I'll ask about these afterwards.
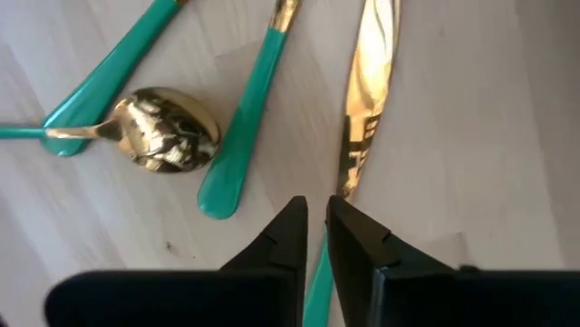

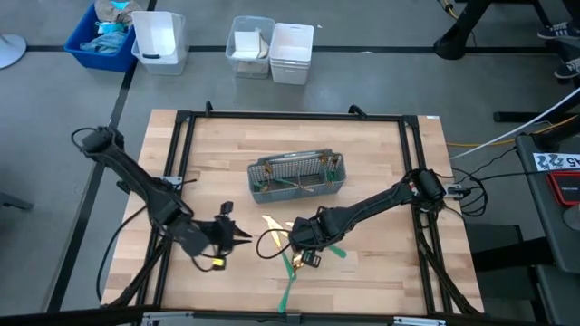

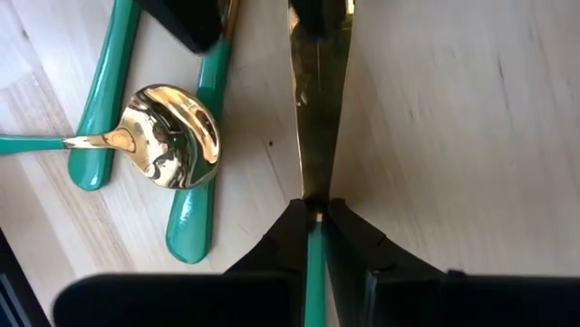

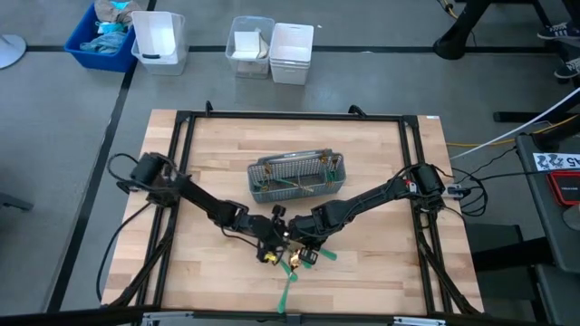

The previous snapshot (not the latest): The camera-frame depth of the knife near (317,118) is 101 mm.
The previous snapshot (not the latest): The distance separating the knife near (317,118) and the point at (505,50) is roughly 62 mm.
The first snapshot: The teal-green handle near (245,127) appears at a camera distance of 151 mm.
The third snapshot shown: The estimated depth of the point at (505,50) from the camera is 90 mm.
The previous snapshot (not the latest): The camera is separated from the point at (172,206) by 136 mm.
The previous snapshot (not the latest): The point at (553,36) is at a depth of 86 mm.
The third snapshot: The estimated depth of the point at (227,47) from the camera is 113 mm.
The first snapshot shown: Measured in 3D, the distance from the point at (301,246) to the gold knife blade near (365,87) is 102 mm.
